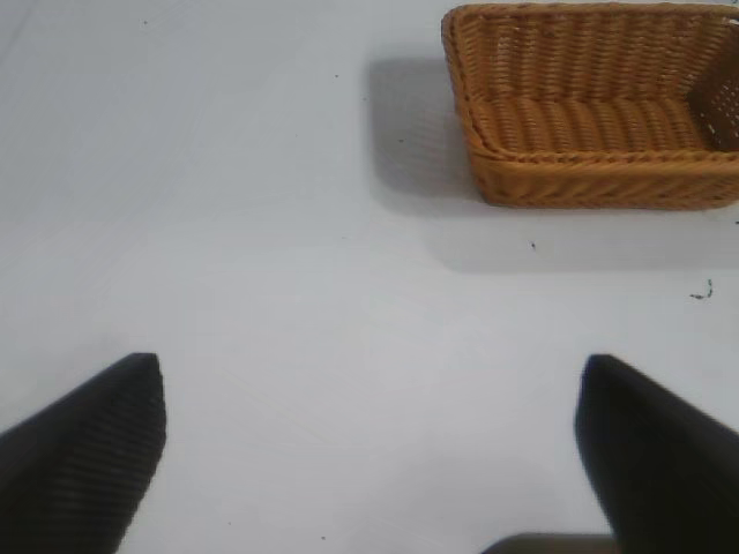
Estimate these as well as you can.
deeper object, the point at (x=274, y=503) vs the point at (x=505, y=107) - the point at (x=505, y=107)
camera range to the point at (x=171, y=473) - 12.3 inches
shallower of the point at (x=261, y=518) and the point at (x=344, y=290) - the point at (x=261, y=518)
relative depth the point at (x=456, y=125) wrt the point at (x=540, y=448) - 6.1 inches
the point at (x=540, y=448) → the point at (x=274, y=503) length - 5.8 inches
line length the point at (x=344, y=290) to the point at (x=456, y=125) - 7.4 inches
